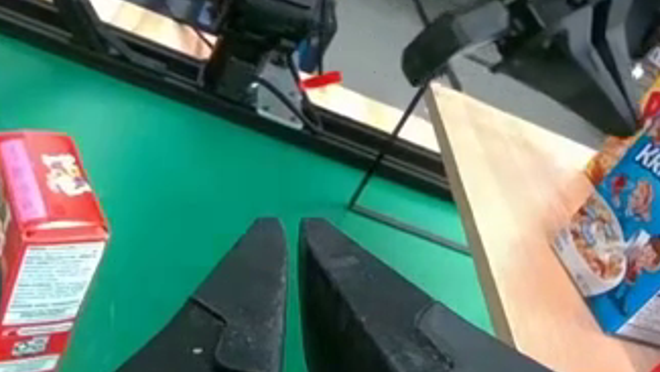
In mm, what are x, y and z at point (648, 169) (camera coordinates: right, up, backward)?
(177, 10, -399)

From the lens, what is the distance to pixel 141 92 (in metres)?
0.63

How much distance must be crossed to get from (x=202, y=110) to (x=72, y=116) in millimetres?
142

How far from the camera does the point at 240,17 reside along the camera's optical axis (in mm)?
598

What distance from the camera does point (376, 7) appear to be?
4009 millimetres

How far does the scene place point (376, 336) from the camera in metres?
0.07

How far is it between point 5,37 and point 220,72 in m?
0.21

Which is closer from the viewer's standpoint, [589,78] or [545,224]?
[589,78]

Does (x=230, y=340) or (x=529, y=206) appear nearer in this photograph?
(x=230, y=340)

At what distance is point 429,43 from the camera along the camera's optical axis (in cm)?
33.9

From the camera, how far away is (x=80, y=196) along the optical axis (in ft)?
0.98

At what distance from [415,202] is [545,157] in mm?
182

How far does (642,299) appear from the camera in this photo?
1.217ft

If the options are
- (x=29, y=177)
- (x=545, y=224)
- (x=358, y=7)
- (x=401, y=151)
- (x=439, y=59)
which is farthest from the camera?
(x=358, y=7)

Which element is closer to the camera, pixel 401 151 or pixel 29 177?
pixel 29 177

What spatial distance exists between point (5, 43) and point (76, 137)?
14.6cm

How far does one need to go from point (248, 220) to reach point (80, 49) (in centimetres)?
24.4

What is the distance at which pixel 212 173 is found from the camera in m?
0.58

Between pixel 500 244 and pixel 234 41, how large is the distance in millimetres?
341

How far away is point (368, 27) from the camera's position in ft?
11.97

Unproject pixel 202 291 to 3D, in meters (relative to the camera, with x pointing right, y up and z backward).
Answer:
(-0.015, -0.012, -0.077)

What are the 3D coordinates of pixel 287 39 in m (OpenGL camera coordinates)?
(-0.042, 0.139, -0.623)

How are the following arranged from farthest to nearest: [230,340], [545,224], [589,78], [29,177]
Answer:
[545,224], [589,78], [29,177], [230,340]
